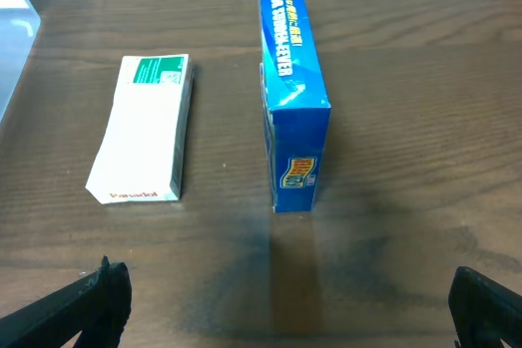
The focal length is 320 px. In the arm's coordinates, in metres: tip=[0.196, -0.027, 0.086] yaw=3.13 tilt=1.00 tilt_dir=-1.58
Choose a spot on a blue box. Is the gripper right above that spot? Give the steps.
Blue box: at (293, 88)
Spot straight below the gripper: (287, 332)
Error right in the picture ≈ 0.001 m
Error up in the picture ≈ 0.078 m
Picture right, in the arm's axes = (cos(yaw), sin(yaw)) = (cos(3.13), sin(3.13)) = (-1.000, 0.012)
Picture up, in the arm's axes = (-sin(yaw), cos(yaw)) = (-0.012, -1.000)
Move = error right × picture right + error up × picture up = 0.001 × (-1.000, 0.012) + 0.078 × (-0.012, -1.000) = (-0.002, -0.078) m
Goal = tip + move = (0.196, -0.027) + (-0.002, -0.078) = (0.194, -0.105) m
Distance to move = √((-0.002)² + (-0.078)²) = 0.078 m
Lined up (within 0.02 m)? 0.078 ≥ 0.02, so no
